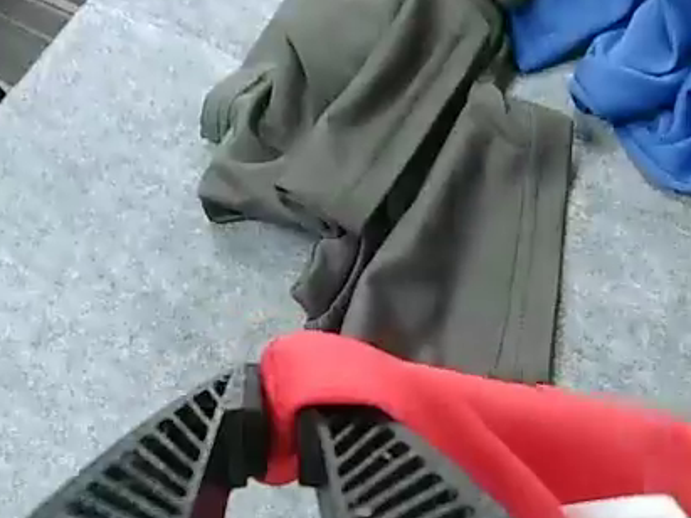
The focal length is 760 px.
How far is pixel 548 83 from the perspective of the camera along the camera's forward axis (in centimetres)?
33.1

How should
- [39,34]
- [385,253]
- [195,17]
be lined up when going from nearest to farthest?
[385,253] < [195,17] < [39,34]

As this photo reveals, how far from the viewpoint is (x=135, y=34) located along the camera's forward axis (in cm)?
42.3

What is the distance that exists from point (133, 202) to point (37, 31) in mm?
1332

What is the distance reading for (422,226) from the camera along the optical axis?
0.961 ft

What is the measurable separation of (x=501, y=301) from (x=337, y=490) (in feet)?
0.66

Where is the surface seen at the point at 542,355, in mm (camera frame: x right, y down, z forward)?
(70, 34, 278)

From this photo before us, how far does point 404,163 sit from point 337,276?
0.170 ft

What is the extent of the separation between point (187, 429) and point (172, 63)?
328 millimetres

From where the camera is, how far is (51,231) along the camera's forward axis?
0.37 metres

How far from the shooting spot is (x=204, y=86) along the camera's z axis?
0.39m

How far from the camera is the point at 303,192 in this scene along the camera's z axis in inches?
11.71

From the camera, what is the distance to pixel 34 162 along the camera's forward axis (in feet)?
1.31

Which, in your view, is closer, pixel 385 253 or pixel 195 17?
pixel 385 253

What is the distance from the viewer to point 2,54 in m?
1.51

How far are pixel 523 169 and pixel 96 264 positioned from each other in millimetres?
198

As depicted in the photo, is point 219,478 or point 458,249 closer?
point 219,478

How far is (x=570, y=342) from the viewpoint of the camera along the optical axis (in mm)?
279

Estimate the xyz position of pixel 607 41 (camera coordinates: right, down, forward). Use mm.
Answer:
(105, -88, 315)

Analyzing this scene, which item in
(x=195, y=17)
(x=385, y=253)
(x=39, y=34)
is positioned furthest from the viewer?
(x=39, y=34)

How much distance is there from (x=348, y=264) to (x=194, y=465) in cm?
19.7

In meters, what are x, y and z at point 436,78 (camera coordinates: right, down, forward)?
(0.037, -0.074, 0.315)

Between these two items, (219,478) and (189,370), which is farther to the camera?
(189,370)
